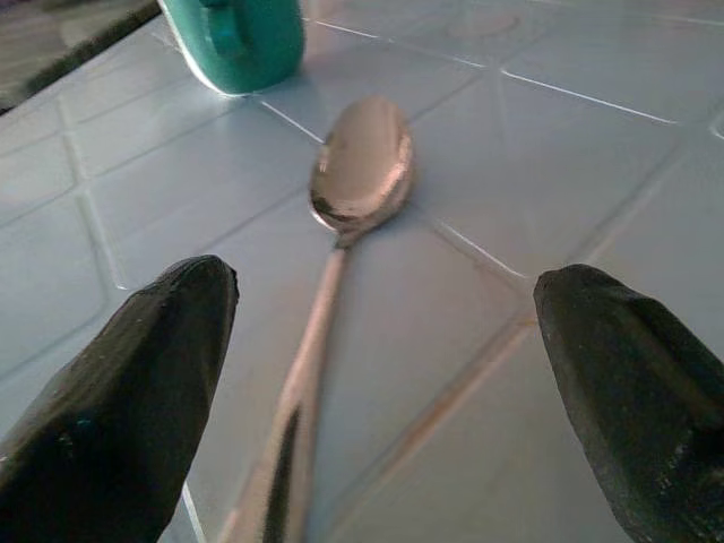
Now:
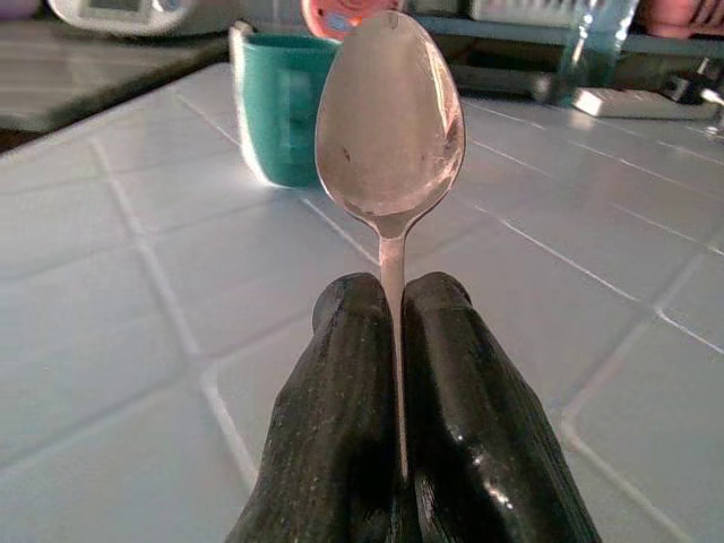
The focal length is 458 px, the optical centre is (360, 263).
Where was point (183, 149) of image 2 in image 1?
[146, 84]
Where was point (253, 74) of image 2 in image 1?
out of view
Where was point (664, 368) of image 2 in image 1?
[717, 202]
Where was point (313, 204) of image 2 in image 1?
[272, 105]
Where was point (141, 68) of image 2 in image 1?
[120, 16]
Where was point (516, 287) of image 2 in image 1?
[509, 143]
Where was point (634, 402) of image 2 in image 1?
[665, 254]
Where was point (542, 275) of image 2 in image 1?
[547, 121]
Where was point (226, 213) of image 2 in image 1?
[177, 137]
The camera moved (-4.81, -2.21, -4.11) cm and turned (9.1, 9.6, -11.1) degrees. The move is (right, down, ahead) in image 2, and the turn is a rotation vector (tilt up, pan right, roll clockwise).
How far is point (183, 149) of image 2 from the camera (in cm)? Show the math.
In image 1: (146, 84)
Lens distortion: small
Without the rotation = (146, 84) rotated by (-9.1, -9.6, 11.1) degrees = (94, 106)
Disparity in x = 94 - 183 = -89 px
Pixels from centre = 94 - 360 = -266 px
Depth = (focal length * move right - pixels from centre * move ahead) / disparity = (458 * (-4.81) - (-266) * (-4.11)) / (-89) = (-2202.98 - 1093.26) / (-89) = -3296.24 / (-89) = 37.0 cm
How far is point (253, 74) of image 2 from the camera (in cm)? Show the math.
In image 1: out of view, so can't triangulate
Estimated depth ~ 27.1 cm
